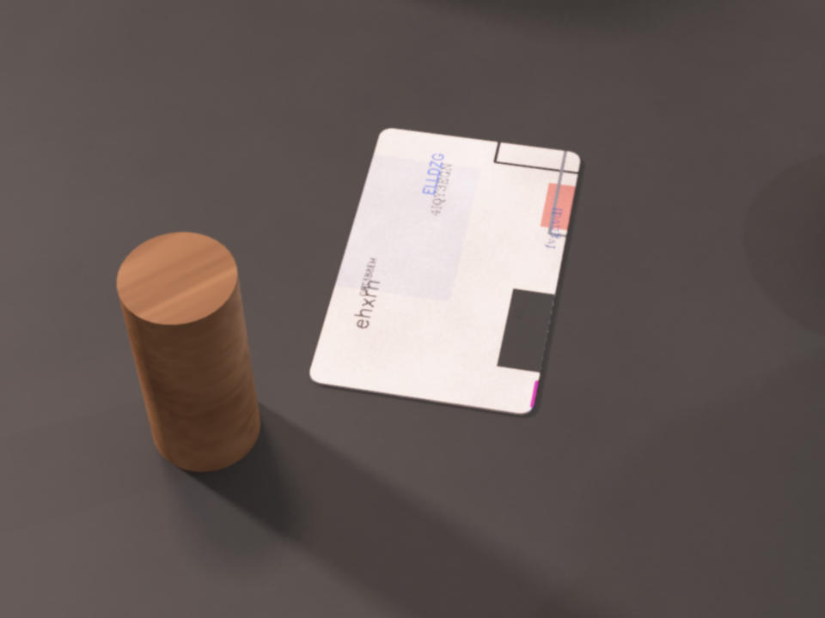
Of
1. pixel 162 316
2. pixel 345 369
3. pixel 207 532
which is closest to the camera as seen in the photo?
pixel 162 316

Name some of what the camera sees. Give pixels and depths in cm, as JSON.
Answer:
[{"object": "cylinder", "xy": [191, 349], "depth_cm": 35.3}]

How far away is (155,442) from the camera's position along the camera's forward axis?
1.285ft

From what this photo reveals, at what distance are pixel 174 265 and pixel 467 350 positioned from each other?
0.084 m

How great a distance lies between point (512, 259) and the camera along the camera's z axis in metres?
0.425

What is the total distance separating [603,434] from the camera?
0.393 meters

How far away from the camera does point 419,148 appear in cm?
45.0

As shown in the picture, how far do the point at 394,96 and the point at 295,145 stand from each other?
32 millimetres

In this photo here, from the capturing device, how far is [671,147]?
0.450 meters

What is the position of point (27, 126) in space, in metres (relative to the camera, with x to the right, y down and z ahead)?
(-0.104, -0.050, 0.459)

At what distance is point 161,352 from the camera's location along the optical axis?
35.4 centimetres

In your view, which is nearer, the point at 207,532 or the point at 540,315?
the point at 207,532

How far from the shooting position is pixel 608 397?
0.399 metres

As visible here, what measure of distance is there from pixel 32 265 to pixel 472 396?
0.118 meters

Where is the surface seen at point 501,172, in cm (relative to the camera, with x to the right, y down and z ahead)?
(2.3, -3.6, 44.4)

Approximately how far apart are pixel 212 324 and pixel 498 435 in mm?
80

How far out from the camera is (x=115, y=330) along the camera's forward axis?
414mm

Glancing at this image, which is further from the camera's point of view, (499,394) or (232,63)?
(232,63)
